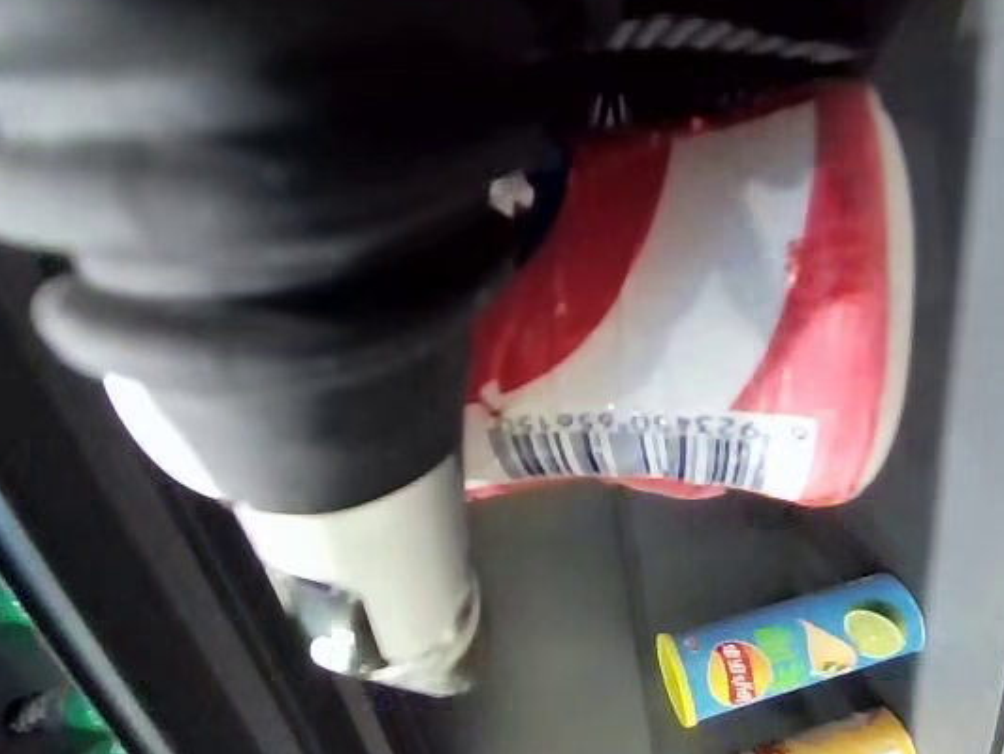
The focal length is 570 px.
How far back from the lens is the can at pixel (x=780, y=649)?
46.7 centimetres
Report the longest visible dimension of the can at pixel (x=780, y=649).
21.7 centimetres
